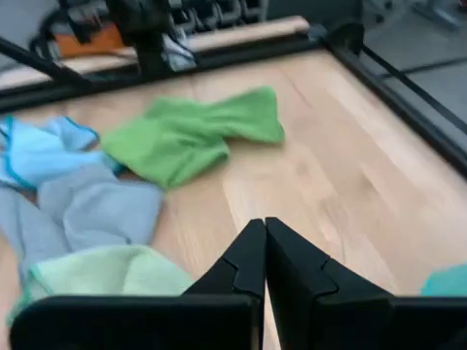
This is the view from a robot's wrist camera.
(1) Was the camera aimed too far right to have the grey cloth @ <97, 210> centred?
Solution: Yes
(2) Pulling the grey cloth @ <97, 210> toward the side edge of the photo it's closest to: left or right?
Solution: Left
